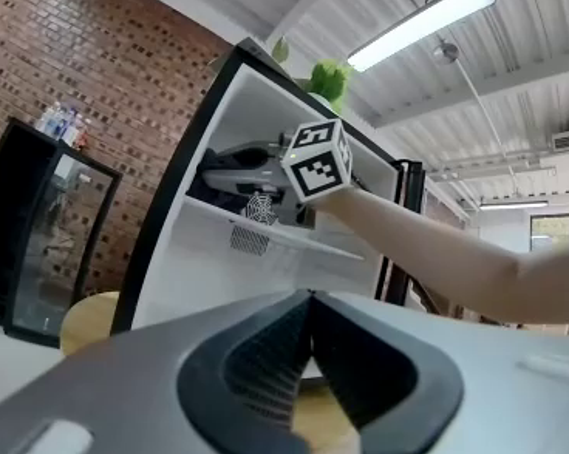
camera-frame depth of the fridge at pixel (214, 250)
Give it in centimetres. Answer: ~48.7cm.
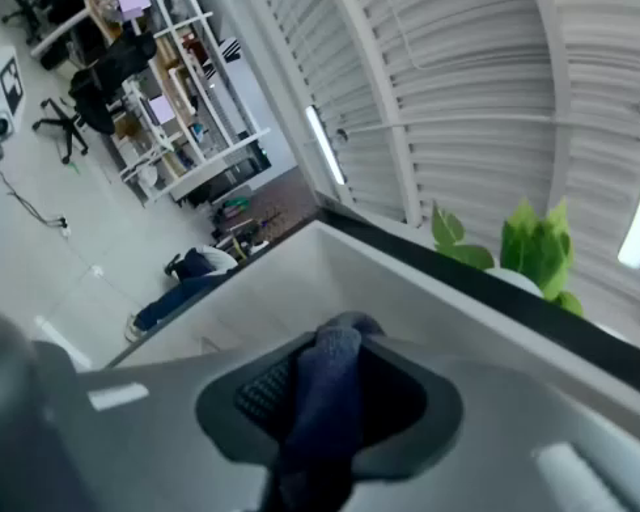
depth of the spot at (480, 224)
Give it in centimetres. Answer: ~167.3cm.
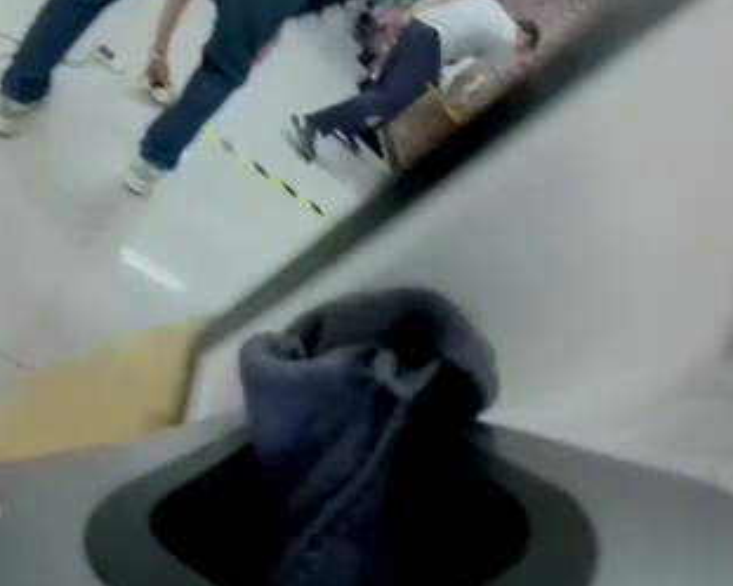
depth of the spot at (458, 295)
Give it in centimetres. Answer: ~9.0cm.
